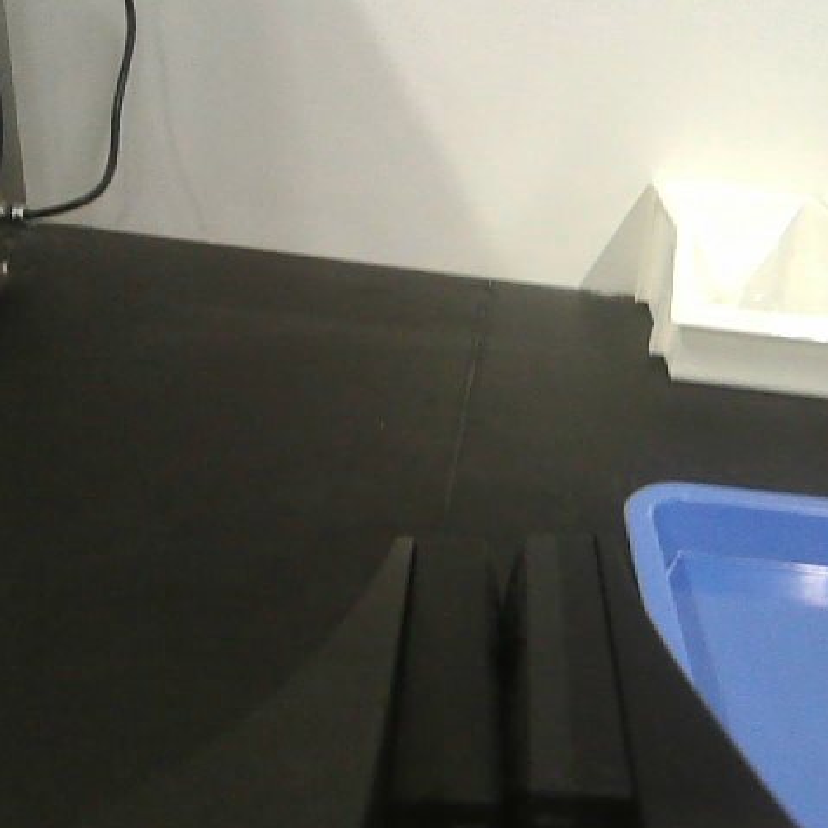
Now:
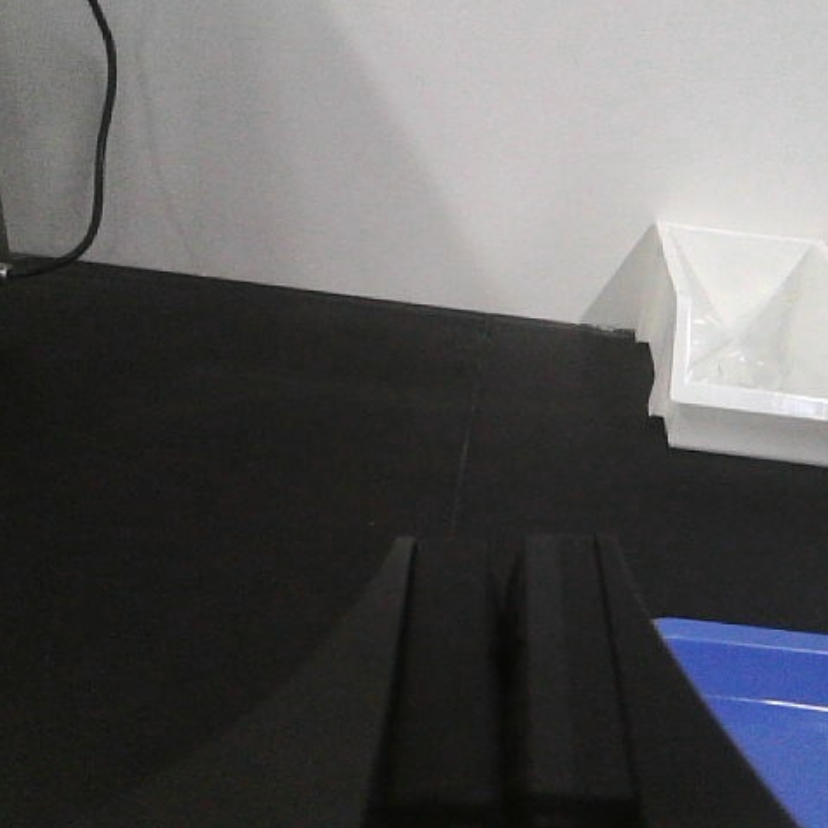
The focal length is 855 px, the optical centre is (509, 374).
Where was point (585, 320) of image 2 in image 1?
[585, 285]
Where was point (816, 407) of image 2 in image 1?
[814, 328]
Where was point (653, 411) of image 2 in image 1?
[653, 351]
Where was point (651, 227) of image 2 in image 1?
[648, 186]
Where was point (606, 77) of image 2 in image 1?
[603, 38]
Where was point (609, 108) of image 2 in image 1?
[606, 69]
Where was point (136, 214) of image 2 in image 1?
[149, 179]
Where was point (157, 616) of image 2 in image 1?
[164, 490]
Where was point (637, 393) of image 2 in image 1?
[637, 338]
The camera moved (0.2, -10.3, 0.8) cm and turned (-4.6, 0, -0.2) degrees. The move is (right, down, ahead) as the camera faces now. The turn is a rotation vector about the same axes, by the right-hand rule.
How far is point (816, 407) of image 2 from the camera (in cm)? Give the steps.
Match in image 1: (814, 328)
Lens distortion: small
Corrected for the turn = (814, 328) rotated by (4.6, 0, 0.2) degrees = (817, 260)
Parallax in y = 260 - 407 = -147 px
Pixels from centre = 260 - 374 = -114 px
Depth = (focal length * move down - pixels from centre * move ahead) / parallax = (855 * (-10.3) - (-114) * 0.8) / (-147) = (-8806.5 - (-91.2)) / (-147) = -8715.3 / (-147) = 59.3 cm
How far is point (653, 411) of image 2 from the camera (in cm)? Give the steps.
Match in image 1: (653, 351)
Lens distortion: small
Corrected for the turn = (653, 351) rotated by (4.6, 0, 0.2) degrees = (654, 283)
Parallax in y = 283 - 411 = -128 px
Pixels from centre = 283 - 374 = -91 px
Depth = (focal length * move down - pixels from centre * move ahead) / parallax = (855 * (-10.3) - (-91) * 0.8) / (-128) = (-8806.5 - (-72.8)) / (-128) = -8733.7 / (-128) = 68.2 cm
